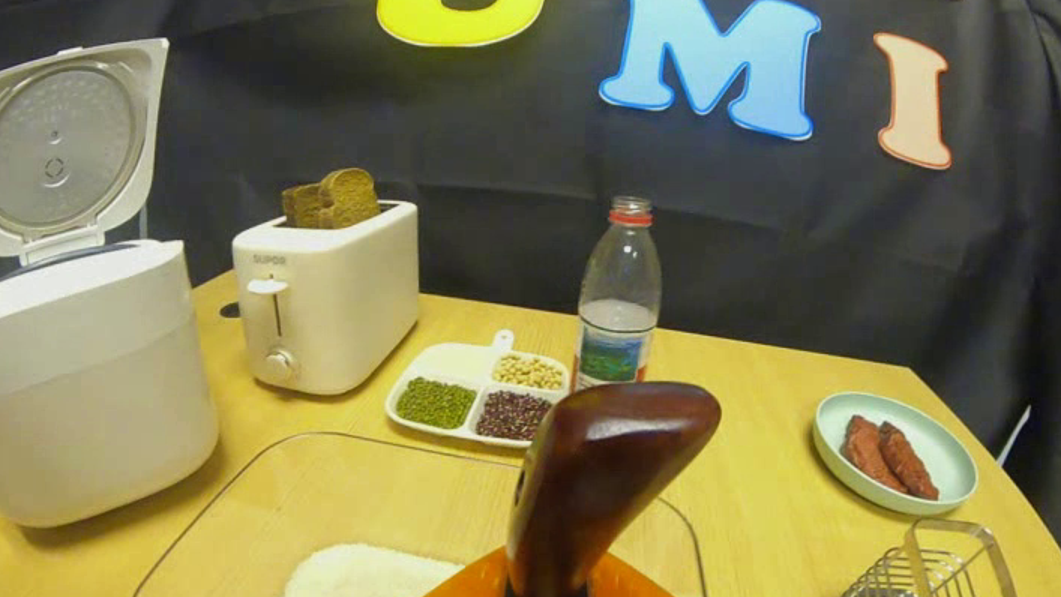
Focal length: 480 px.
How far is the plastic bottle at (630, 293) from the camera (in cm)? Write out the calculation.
Physical size ≈ 5.9 cm
Opposite edges: (580, 291), (661, 295)
Size in pixels = √((661 - 580)² + (295 - 291)²) = 81 px
Depth = focal length · physical size / size in pixels = 480 · 5.9 / 81 = 35.0 cm
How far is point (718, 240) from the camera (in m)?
0.671
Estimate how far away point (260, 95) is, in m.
0.624
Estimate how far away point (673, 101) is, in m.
0.599
